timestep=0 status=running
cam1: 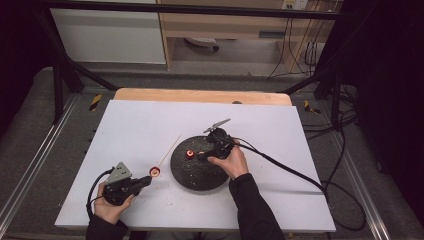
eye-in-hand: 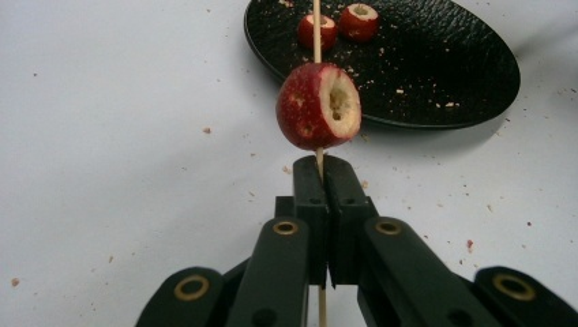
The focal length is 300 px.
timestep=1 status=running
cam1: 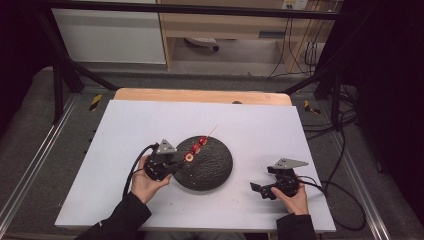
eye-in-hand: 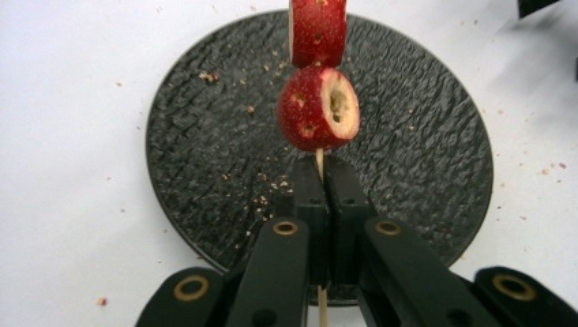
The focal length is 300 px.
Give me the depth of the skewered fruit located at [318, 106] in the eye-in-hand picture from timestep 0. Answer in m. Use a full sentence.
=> The skewered fruit located at [318, 106] in the eye-in-hand picture from timestep 0 sits 0.08 metres from the camera.
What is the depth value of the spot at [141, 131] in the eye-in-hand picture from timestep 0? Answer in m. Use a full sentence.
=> The distance from the camera to the spot at [141, 131] in the eye-in-hand picture from timestep 0 comes out to 0.17 metres.
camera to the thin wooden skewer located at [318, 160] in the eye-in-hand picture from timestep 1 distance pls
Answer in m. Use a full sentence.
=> By my estimate, the thin wooden skewer located at [318, 160] in the eye-in-hand picture from timestep 1 is 0.09 metres from the camera.
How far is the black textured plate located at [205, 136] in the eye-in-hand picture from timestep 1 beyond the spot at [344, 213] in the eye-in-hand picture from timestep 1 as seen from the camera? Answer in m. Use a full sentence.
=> Taking the spot at [344, 213] in the eye-in-hand picture from timestep 1 as the reference, the black textured plate located at [205, 136] in the eye-in-hand picture from timestep 1 is farther away by 0.10 metres.
